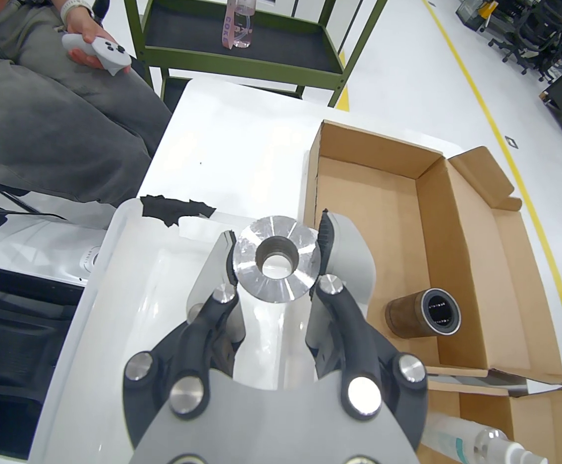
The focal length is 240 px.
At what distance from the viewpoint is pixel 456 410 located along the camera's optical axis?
27.6cm

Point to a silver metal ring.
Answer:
(247, 259)

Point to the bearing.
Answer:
[420, 314]

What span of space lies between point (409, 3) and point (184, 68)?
140.70 inches

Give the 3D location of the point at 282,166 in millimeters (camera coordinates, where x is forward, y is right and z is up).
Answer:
(388, 0, 107)

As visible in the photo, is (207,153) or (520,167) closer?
(207,153)

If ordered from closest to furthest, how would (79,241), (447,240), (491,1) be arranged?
(447,240), (79,241), (491,1)

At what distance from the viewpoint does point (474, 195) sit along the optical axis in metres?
0.401

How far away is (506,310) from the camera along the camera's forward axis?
0.329 metres

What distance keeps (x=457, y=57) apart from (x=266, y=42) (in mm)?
2624

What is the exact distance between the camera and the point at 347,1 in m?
1.272

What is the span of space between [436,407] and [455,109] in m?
2.232

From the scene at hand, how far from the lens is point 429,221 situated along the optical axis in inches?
14.66

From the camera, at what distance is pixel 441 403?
0.277 m

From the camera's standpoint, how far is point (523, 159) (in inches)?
67.29

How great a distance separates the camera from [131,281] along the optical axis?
0.276m

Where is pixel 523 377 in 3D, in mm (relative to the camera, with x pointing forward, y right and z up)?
(223, 260, -157)

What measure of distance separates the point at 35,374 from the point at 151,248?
18.33 inches

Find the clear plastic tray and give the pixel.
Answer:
(126, 277)

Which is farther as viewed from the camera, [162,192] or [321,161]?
[321,161]
